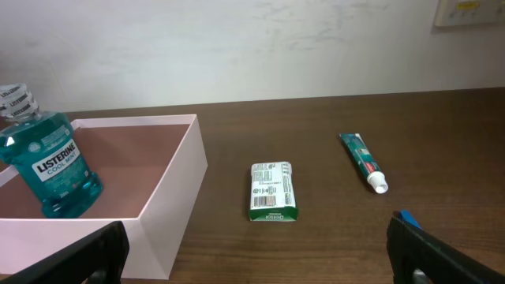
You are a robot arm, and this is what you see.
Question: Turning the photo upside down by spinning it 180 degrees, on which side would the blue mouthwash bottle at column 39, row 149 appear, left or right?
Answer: right

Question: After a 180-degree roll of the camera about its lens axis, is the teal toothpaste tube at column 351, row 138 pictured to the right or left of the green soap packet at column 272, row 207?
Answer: left

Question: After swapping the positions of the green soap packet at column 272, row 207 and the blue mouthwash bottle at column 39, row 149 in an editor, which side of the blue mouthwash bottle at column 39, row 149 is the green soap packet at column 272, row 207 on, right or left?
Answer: left

